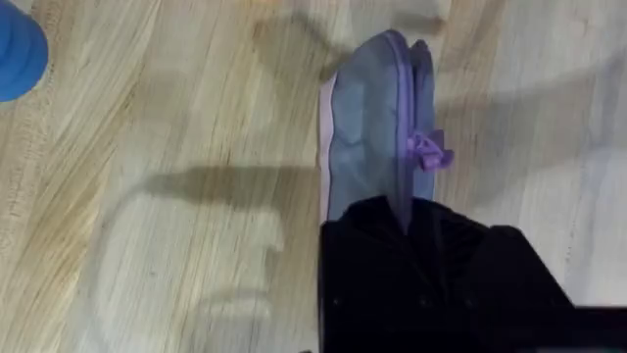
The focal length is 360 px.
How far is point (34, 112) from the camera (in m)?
0.267
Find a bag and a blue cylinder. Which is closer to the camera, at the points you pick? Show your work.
Bag: at (379, 137), depth ≈ 18.7 cm
Blue cylinder: at (23, 37), depth ≈ 24.6 cm
Compare the depths: 18.7 < 24.6
Closer: bag
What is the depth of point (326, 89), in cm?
27.2
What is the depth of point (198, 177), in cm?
27.2
